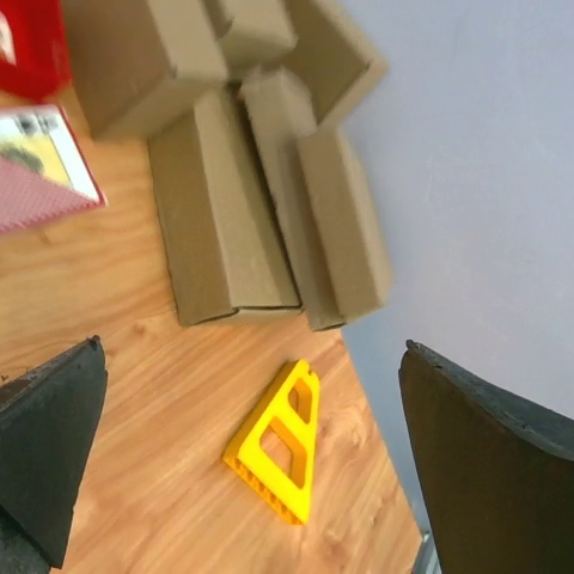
Operator: Please say if the paper box at <275, 95> is on the left or right of the tool.
1: right 2: left
Robot: 1
Operator: What is the projected distance from the fingertips to the paper box at <275, 95> along the approach direction?
1: 3 in 2: 6 in 3: 2 in 4: 11 in
Robot: 4
Operator: The yellow plastic triangle at <279, 415> is on the left or the right of the end effector?
1: right 2: left
Robot: 1
